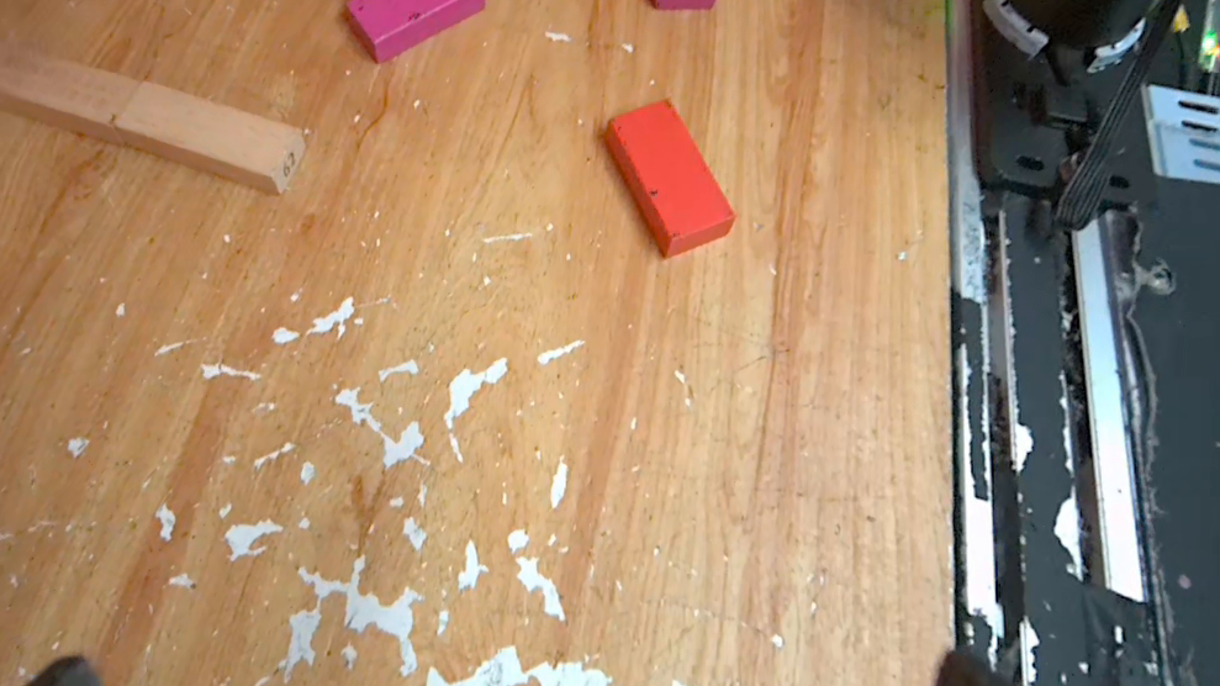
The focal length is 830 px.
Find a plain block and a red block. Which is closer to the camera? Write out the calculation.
Plain block: at (405, 11), depth ≈ 38.5 cm
Red block: at (685, 206), depth ≈ 33.8 cm
Compare the depths: 33.8 < 38.5
Answer: red block
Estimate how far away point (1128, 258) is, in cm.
34.4
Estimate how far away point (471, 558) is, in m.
0.286
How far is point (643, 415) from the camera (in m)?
0.311
